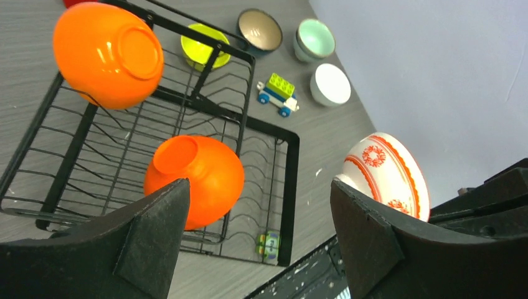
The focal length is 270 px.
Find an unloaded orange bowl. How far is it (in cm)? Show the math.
Position in the image: (197, 158)
Edges: (159, 147), (230, 209)
Size in the image = √((230 - 159)² + (209 - 147)²) = 94 px
Real size ≈ 9.6 cm
Depth = focal length · real size / size in the image = 270 · 9.6 / 94 = 27.6 cm
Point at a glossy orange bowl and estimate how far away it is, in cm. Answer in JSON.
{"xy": [107, 47], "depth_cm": 26.7}
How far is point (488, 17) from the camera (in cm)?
57.5
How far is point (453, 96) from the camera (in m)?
0.670
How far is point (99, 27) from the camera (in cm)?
26.6
